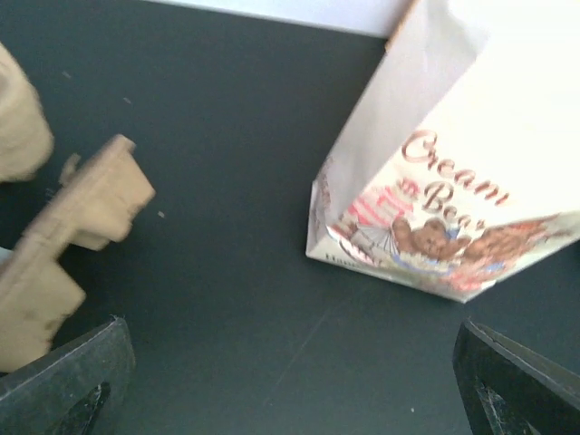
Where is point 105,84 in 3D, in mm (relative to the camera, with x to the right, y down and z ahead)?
(-225, -164, 426)

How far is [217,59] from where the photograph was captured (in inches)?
20.28

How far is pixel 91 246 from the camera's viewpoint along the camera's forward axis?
0.305 m

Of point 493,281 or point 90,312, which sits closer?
point 90,312

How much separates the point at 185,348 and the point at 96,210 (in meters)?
0.137

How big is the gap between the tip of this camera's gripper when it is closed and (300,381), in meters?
0.255

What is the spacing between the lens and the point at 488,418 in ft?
0.261

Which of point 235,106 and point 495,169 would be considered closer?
point 495,169

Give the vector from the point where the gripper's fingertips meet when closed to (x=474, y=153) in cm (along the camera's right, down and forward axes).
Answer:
(11.9, -7.7, 13.4)

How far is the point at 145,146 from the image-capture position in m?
0.400

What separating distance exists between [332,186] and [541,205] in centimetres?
18.0

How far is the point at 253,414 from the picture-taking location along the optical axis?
0.298 m

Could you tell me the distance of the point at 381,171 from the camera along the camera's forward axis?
276 millimetres

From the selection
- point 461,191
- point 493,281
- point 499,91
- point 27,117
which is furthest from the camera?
point 493,281

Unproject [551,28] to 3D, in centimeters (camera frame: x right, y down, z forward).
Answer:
(13.6, -10.1, 18.4)

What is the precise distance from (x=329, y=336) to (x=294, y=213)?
0.144m

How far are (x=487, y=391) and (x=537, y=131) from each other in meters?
0.185

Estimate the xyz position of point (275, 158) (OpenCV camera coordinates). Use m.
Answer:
(-0.019, -0.080, 0.454)

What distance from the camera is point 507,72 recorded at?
19.7 centimetres

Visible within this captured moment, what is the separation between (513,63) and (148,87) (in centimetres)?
40.2

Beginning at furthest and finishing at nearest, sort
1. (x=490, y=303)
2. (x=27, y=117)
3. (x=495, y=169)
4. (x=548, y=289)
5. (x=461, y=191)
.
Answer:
(x=548, y=289), (x=490, y=303), (x=27, y=117), (x=461, y=191), (x=495, y=169)

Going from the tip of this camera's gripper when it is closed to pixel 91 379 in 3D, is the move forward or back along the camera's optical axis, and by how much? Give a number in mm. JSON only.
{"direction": "back", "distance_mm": 18}

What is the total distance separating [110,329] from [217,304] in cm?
25.6

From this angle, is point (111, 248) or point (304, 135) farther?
point (304, 135)

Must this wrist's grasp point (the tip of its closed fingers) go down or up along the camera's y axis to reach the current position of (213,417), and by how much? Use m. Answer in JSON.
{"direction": "down", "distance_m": 0.127}

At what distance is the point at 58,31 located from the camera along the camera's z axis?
44.5 centimetres

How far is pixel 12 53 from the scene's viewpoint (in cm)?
40.6
